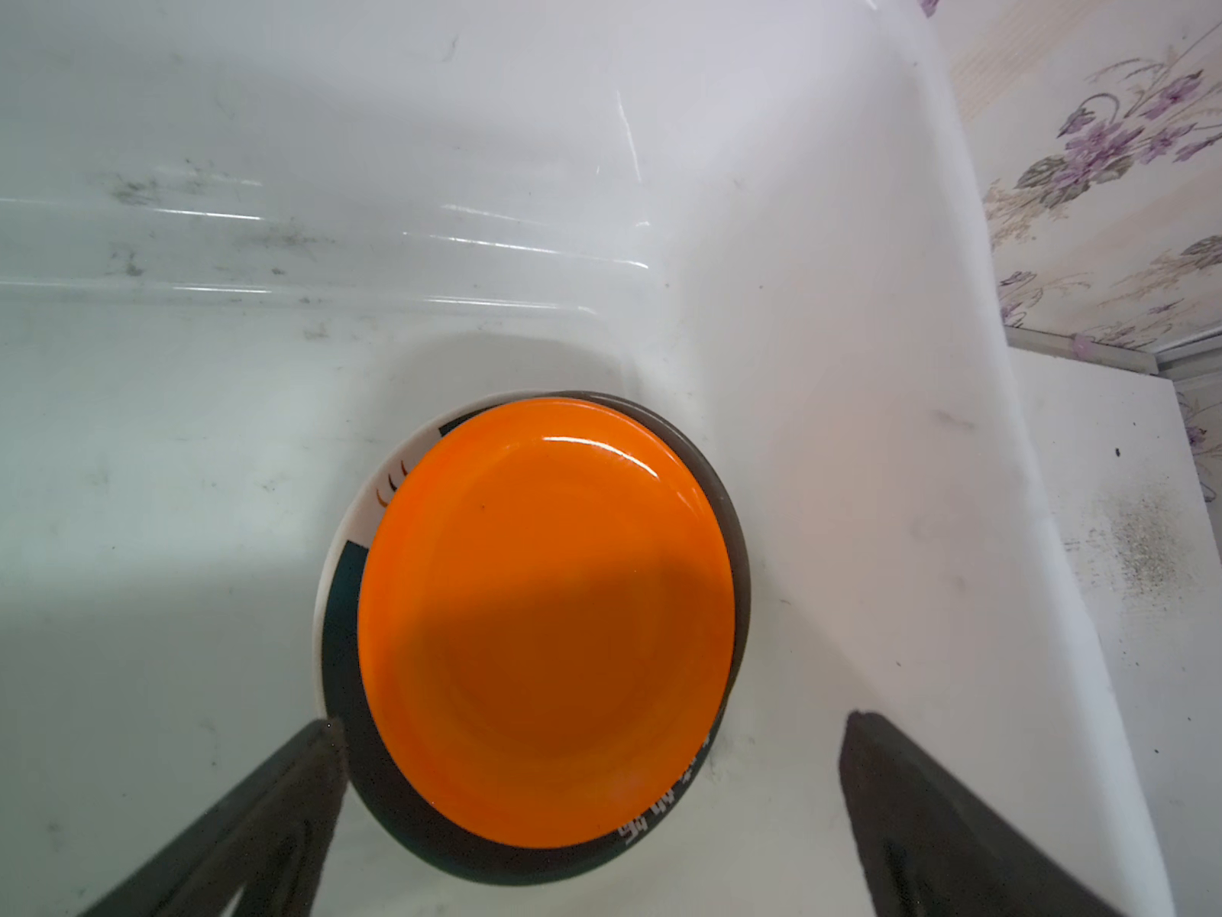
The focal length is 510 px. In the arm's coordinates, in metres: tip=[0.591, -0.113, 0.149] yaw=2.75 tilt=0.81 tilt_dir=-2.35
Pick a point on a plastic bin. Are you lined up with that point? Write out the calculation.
Plastic bin: pixel (827, 317)
Where the gripper would land if it went straight down: (494, 674)
Offset right in the picture: about 0.112 m
Offset up in the picture: about 0.124 m
Picture right, in the arm's axes = (cos(yaw), sin(yaw)) = (cos(2.75), sin(2.75)) = (-0.924, 0.382)
Picture up, in the arm's axes = (-sin(yaw), cos(yaw)) = (-0.382, -0.924)
Move = offset right * picture right + offset up * picture up = 0.112 * (-0.924, 0.382) + 0.124 * (-0.382, -0.924) = (-0.151, -0.072) m
Target = tip + move = (0.591, -0.113) + (-0.151, -0.072) = (0.440, -0.185) m
Distance to move = sqrt((-0.151)^2 + (-0.072)^2) = 0.167 m
Lined up (within 0.02 m)? 0.167 >= 0.02, so no
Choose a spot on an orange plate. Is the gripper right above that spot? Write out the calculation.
Orange plate: pixel (544, 620)
Where the gripper would land if it went straight down: (494, 674)
Offset right in the picture: about 0.019 m
Offset up in the picture: about 0.017 m
Picture right, in the arm's axes = (cos(yaw), sin(yaw)) = (cos(2.75), sin(2.75)) = (-0.924, 0.382)
Picture up, in the arm's axes = (-sin(yaw), cos(yaw)) = (-0.382, -0.924)
Move = offset right * picture right + offset up * picture up = 0.019 * (-0.924, 0.382) + 0.017 * (-0.382, -0.924) = (-0.024, -0.008) m
Target = tip + move = (0.591, -0.113) + (-0.024, -0.008) = (0.567, -0.121) m
Distance to move = sqrt((-0.024)^2 + (-0.008)^2) = 0.025 m
Lined up (within 0.02 m)? 0.025 >= 0.02, so no
